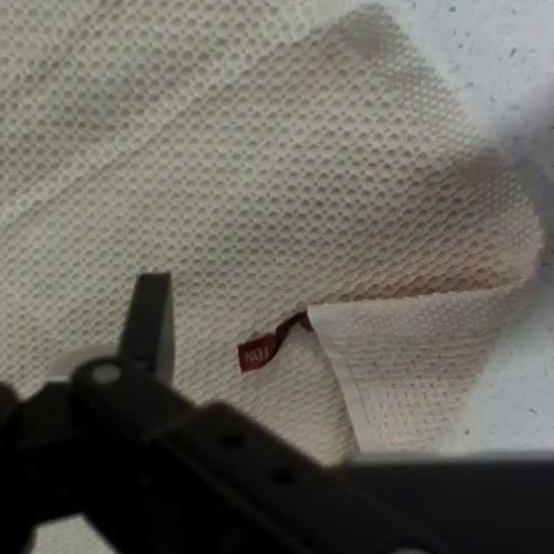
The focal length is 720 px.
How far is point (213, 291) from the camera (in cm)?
30.5
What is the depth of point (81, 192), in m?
0.290
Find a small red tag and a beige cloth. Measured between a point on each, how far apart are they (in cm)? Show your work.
Small red tag: at (260, 352), depth: about 30.6 cm
Beige cloth: at (37, 126), depth: about 28.0 cm
Difference in the image plane: about 12.7 cm
Depth difference = 30.6 - 28.0 = 2.6 cm
Distance = sqrt(difference in the image plane^2 + depth difference^2) = sqrt(12.7^2 + 2.6^2) = 13.0 cm
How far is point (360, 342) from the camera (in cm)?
29.1
